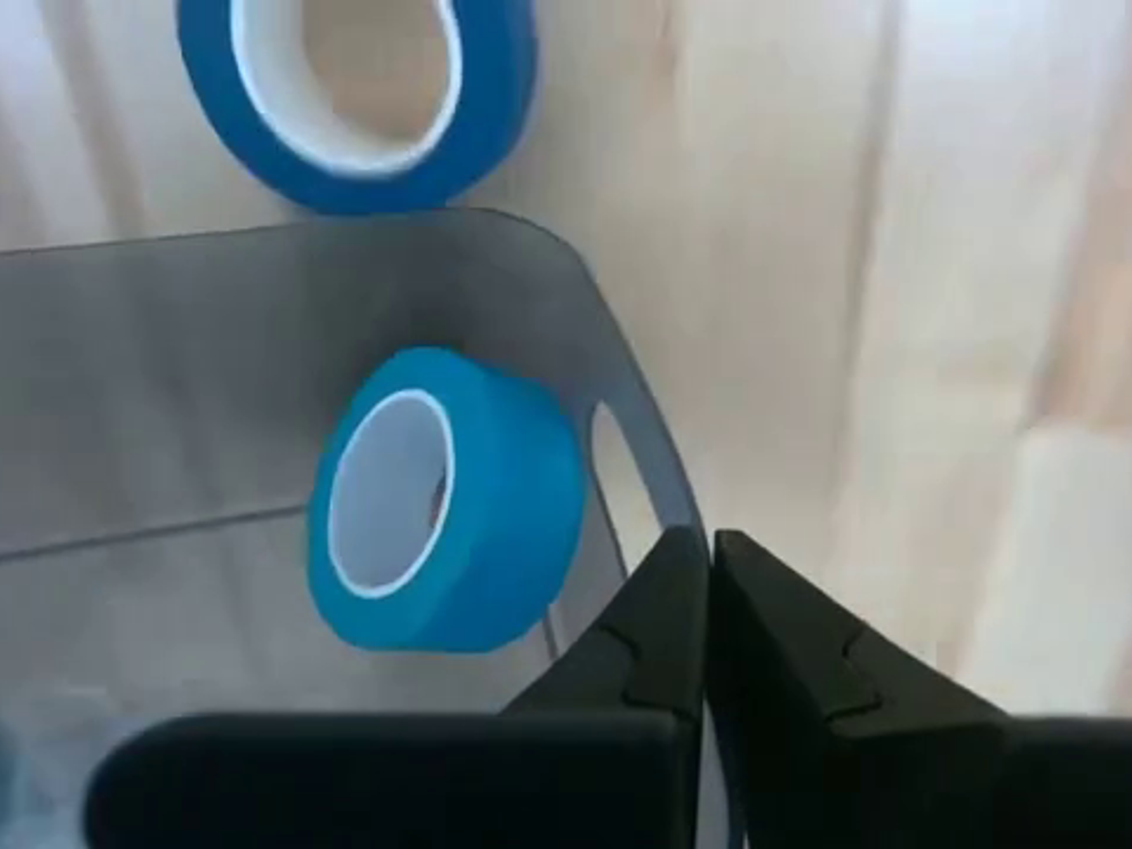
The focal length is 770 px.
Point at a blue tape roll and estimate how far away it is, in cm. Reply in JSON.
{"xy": [470, 538], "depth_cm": 12.9}
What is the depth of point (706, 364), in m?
0.18
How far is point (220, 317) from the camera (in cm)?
18.7
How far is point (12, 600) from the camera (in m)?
0.22
